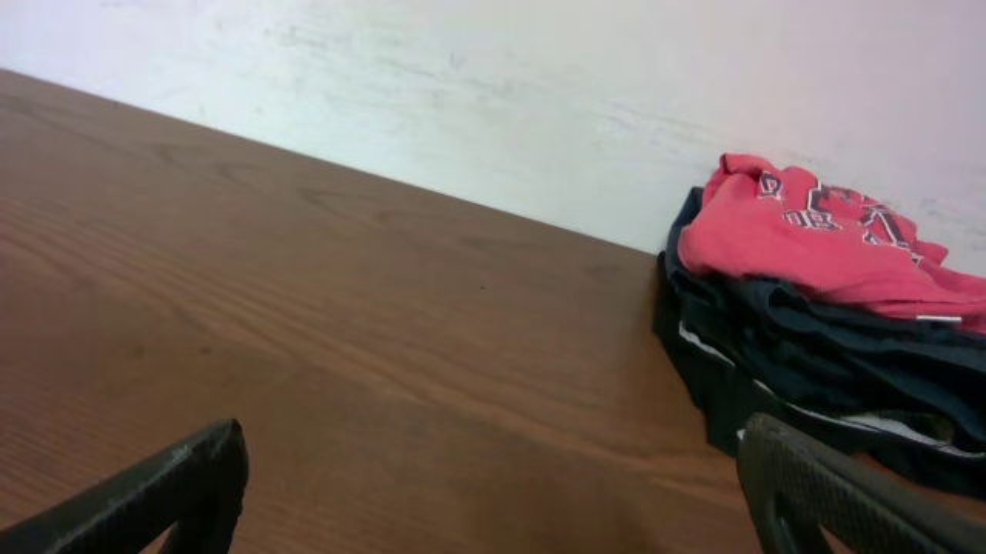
In this image, the black fabric at pixel <843, 362> sits on the gripper's right.
The forward offset of the black fabric at pixel <843, 362> from the gripper's fingertips along the gripper's pointing direction is twenty-one centimetres.
